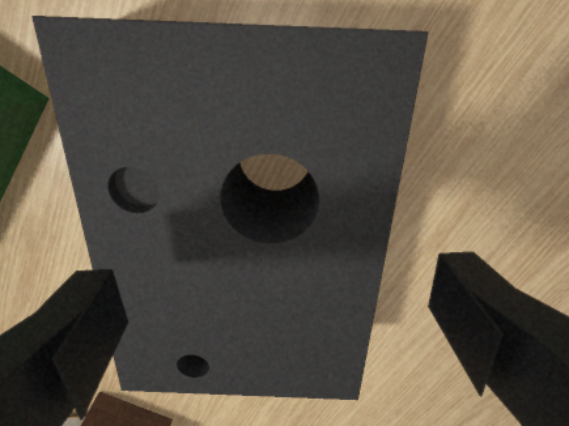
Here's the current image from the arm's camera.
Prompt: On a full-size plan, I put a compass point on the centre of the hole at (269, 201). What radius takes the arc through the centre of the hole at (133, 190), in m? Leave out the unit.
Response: 0.04

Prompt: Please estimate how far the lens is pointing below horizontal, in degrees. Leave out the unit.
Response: 63

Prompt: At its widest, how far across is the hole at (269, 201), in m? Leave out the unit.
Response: 0.03

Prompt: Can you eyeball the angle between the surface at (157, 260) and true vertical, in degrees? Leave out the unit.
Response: 90

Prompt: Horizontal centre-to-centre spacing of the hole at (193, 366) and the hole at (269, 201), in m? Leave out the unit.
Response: 0.08

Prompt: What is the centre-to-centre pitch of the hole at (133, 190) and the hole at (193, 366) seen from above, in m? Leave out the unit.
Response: 0.08

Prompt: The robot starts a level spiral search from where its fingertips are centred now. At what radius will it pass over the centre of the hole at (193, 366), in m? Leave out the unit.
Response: 0.07

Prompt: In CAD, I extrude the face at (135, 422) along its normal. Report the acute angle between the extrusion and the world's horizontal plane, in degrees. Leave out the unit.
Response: 0

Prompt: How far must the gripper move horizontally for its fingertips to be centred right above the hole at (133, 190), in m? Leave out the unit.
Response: 0.05

